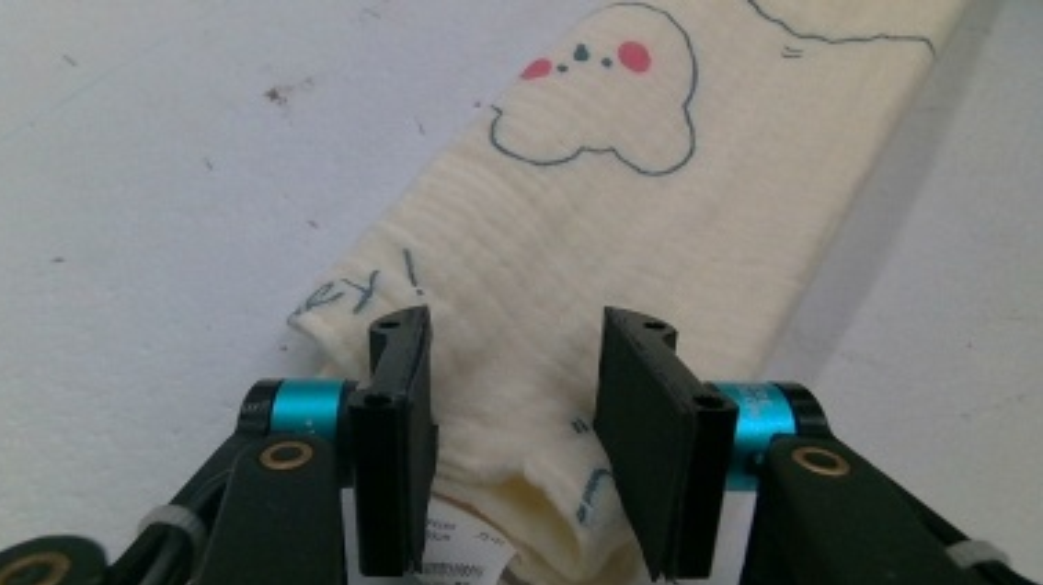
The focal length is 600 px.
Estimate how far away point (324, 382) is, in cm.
8.3
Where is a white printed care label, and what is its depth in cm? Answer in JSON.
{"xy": [467, 556], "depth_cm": 8.5}
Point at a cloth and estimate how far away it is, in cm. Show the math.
Pixel: (641, 189)
Endpoints: (520, 78), (780, 325)
Span in pixels = √((780 - 520)² + (325 - 78)²) = 359 px
Real span ≈ 8.1 cm
Distance from the camera = focal length · real span / span in pixels = 600 · 8.1 / 359 = 13.5 cm
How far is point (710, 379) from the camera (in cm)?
10.3
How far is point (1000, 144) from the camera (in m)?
0.157
